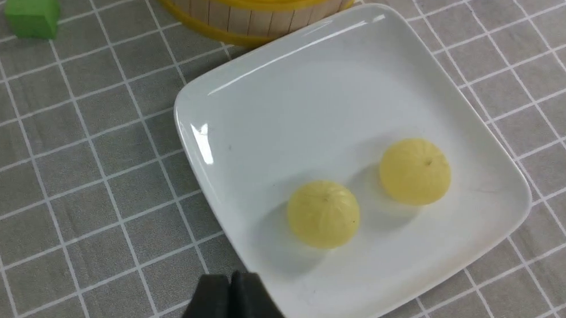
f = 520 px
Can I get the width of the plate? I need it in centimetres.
24.2
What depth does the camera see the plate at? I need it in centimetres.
46.5
